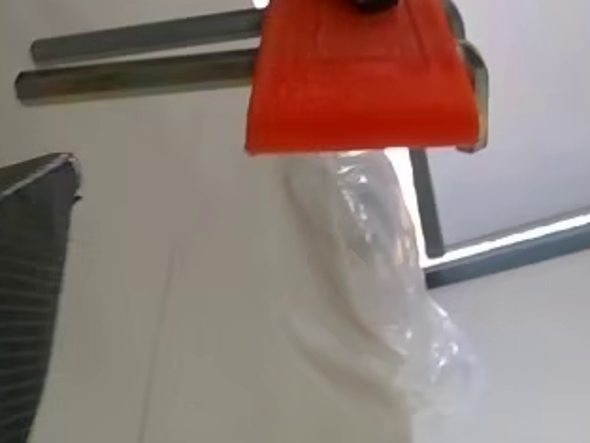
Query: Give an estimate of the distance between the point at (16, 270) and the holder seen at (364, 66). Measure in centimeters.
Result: ~5.0 cm
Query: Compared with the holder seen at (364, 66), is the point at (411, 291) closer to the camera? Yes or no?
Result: no
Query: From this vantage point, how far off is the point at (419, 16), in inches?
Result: ~4.0 in
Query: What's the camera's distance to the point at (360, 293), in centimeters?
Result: ~61.3 cm
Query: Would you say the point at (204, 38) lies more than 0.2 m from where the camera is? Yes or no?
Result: no
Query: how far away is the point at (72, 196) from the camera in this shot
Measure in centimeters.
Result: ~10.1 cm
